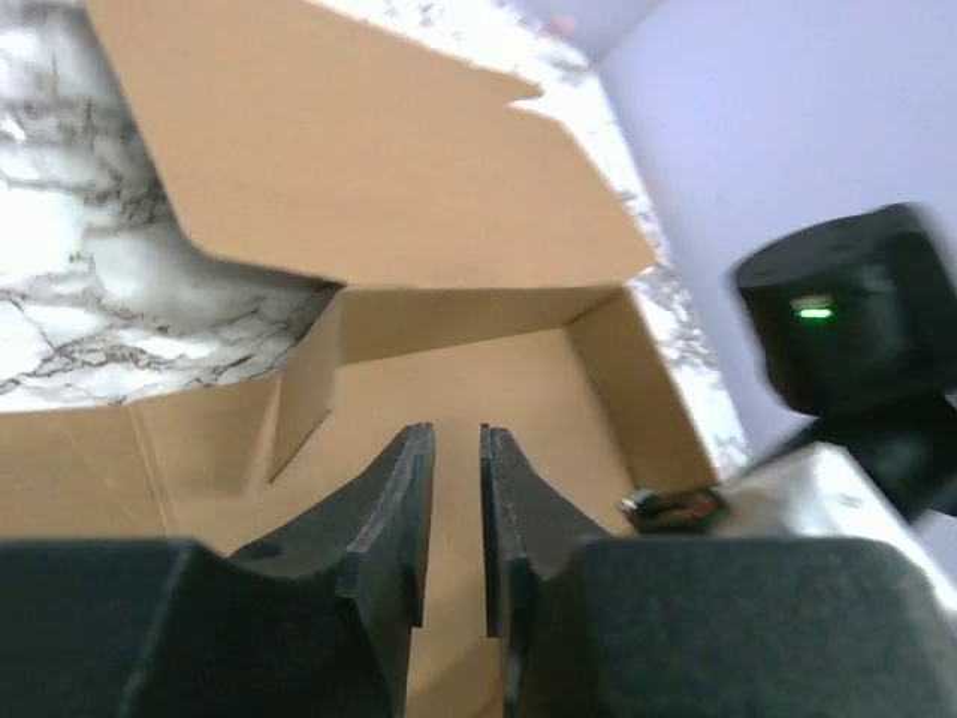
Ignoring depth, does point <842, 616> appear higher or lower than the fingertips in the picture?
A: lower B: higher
A
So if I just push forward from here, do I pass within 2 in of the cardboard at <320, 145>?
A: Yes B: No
B
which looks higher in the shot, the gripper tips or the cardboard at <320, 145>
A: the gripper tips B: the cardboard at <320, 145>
B
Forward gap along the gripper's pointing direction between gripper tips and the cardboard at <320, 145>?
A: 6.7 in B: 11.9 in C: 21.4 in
A
